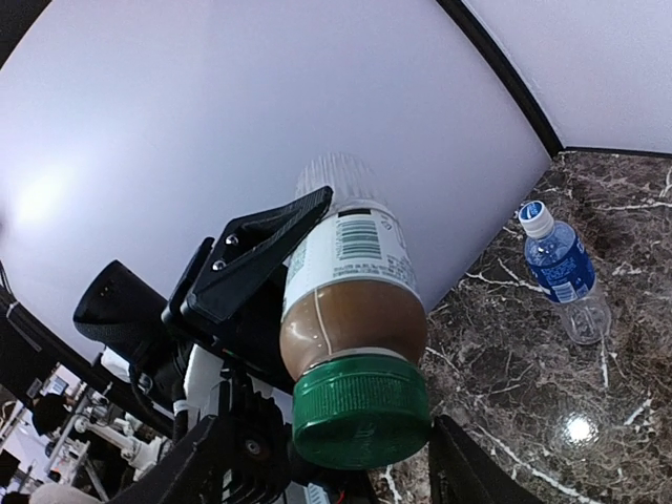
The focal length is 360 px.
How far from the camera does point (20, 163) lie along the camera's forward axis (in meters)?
0.473

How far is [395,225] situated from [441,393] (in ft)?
1.441

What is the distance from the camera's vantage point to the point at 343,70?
0.567 metres

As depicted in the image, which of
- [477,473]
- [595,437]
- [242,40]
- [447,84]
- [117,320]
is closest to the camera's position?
[477,473]

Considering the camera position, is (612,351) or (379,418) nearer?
(379,418)

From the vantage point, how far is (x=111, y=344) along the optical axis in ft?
0.705

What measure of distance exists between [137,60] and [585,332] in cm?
76.8

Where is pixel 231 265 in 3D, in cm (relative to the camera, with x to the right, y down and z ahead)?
(-4.4, 0.6, 16.2)

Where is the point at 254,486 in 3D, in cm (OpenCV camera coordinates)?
(-2.6, 8.5, 11.0)

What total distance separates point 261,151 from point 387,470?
540mm

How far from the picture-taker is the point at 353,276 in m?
0.115

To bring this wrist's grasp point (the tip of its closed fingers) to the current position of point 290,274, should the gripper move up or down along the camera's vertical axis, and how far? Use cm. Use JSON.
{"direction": "up", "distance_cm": 4.3}

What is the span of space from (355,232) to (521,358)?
0.419m

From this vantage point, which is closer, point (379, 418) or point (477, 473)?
point (477, 473)

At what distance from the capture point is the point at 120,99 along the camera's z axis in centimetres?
49.7

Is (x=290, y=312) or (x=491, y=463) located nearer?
(x=491, y=463)

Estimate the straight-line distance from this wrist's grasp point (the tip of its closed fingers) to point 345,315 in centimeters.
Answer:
3.6

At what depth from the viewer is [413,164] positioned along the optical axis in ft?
2.074

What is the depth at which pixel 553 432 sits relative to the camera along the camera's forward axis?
12.67 inches

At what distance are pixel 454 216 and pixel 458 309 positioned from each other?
0.186m

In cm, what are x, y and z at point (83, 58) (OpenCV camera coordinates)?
(-41.9, -33.6, 46.1)

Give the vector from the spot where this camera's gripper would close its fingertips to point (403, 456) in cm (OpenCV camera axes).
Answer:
(2.3, 1.0, 0.3)

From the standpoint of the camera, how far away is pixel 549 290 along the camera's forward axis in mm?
333

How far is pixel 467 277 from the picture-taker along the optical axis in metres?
0.634

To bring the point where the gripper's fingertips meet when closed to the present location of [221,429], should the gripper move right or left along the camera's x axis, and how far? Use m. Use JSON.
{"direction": "left", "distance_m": 0.030}

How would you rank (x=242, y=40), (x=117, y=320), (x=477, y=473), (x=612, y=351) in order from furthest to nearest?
1. (x=242, y=40)
2. (x=612, y=351)
3. (x=117, y=320)
4. (x=477, y=473)

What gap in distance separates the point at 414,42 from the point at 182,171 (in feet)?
1.569
